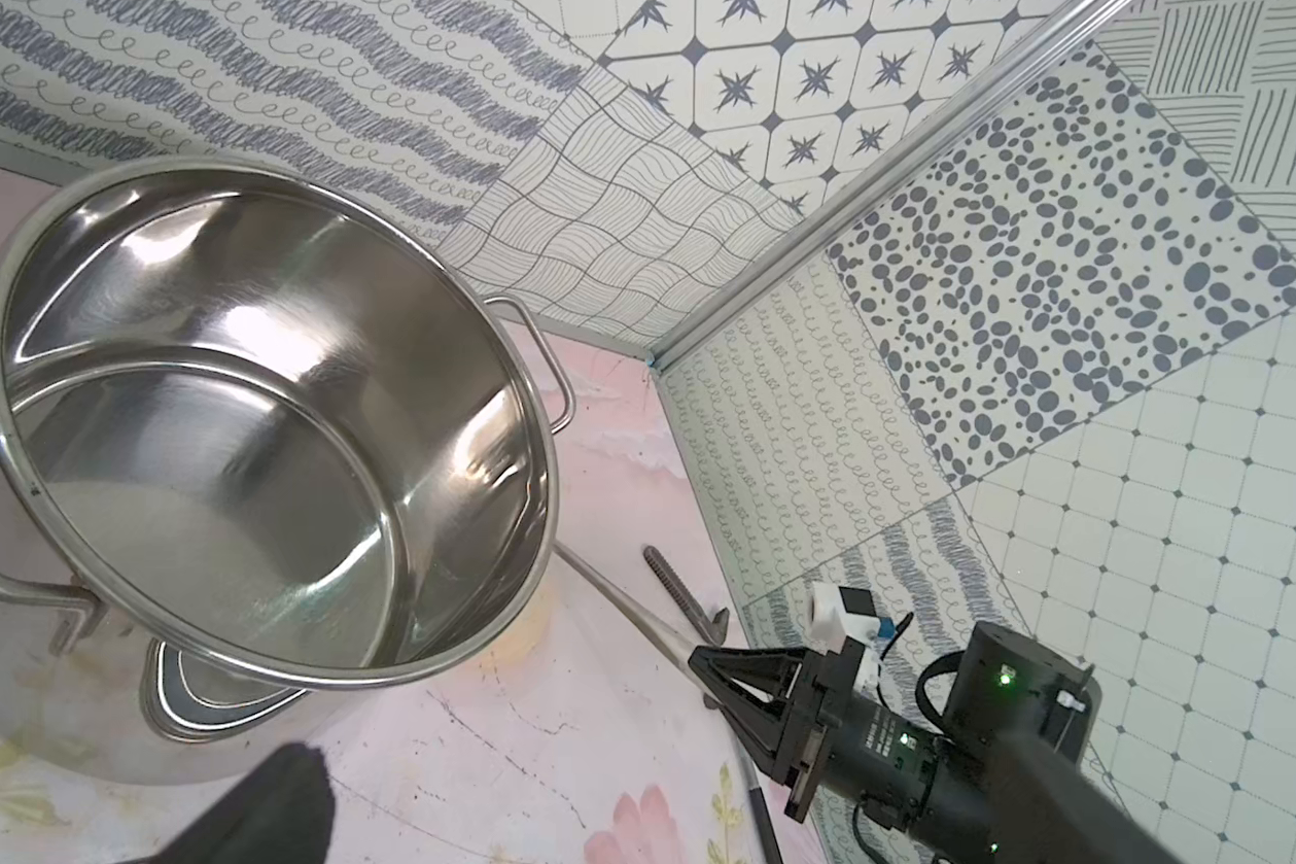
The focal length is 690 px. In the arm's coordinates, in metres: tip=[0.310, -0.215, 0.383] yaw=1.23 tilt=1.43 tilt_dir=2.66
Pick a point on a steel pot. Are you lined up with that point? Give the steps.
Steel pot: pixel (35, 726)
Spot straight below the gripper: below the picture
Offset right in the picture ≈ -0.065 m
Offset up in the picture ≈ 0.111 m
Picture right, in the arm's axes = (cos(yaw), sin(yaw)) = (cos(1.23), sin(1.23)) = (0.334, 0.942)
Picture up, in the arm's axes = (-sin(yaw), cos(yaw)) = (-0.942, 0.334)
Move = offset right × picture right + offset up × picture up = -0.065 × (0.334, 0.942) + 0.111 × (-0.942, 0.334) = (-0.126, -0.024) m
New position = tip + move = (0.310, -0.215) + (-0.126, -0.024) = (0.184, -0.239) m
Distance to move = √((-0.126)² + (-0.024)²) = 0.128 m
Lined up (within 0.02 m)? 0.128 ≥ 0.02, so no
